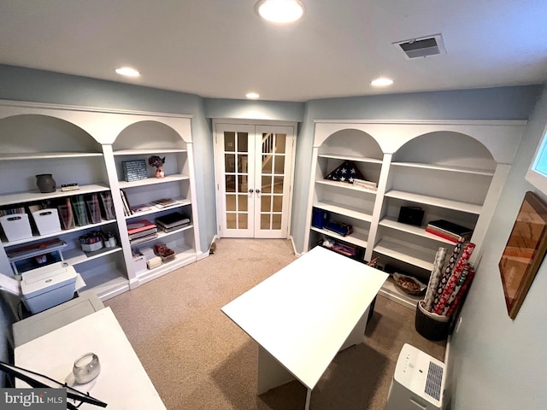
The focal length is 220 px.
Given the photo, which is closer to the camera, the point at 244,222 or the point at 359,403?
the point at 359,403

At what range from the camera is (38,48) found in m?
1.24

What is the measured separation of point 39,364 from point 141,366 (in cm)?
51

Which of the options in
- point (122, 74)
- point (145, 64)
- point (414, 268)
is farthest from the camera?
point (414, 268)

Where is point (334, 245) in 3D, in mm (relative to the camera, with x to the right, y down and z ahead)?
(882, 586, 3164)

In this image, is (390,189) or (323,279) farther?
(390,189)

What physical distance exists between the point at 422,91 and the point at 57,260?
12.7 feet

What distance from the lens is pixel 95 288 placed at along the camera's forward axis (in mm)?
2508

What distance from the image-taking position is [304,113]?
123 inches

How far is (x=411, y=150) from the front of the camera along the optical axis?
2529 millimetres

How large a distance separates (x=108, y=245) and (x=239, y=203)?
1942mm

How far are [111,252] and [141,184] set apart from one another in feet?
2.72

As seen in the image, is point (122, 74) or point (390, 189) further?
point (390, 189)

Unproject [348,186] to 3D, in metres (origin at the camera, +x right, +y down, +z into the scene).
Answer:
(0.97, -0.24, 2.86)

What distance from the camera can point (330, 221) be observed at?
334 centimetres

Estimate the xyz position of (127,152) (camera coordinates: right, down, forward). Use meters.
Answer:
(-1.59, -0.57, 2.39)

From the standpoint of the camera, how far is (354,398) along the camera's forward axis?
65.4 inches

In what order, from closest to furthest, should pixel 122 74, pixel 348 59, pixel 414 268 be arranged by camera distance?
pixel 348 59 → pixel 122 74 → pixel 414 268

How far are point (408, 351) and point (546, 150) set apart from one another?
1.53 m

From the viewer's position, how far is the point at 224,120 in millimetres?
3367

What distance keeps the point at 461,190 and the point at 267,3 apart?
262 cm

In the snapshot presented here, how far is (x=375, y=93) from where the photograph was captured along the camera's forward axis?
2248mm

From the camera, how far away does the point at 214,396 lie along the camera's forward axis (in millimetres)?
1637
